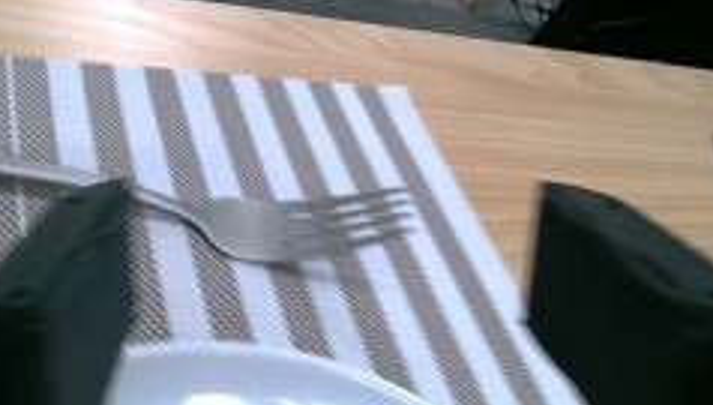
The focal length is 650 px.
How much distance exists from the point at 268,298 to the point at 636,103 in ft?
0.920

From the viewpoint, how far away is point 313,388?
157 millimetres

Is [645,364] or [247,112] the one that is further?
[247,112]

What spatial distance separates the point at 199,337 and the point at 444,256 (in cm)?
9.8

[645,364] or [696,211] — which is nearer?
[645,364]

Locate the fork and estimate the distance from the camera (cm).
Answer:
(46, 172), 17.9 cm

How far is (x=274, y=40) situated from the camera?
10.75 inches

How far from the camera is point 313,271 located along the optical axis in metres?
0.203

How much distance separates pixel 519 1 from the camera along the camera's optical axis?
6.838 feet

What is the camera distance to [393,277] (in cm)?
21.7

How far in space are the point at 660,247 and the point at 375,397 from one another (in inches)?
3.80

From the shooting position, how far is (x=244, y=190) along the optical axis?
21.1cm

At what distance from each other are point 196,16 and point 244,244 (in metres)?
0.115

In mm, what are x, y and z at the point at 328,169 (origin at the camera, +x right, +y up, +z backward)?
(-11, 12, -236)

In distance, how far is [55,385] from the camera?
0.219ft

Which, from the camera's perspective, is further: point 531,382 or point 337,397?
point 531,382

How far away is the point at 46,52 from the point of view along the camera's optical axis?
211mm

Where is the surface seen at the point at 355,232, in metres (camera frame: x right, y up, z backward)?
(-0.001, -0.010, -0.222)
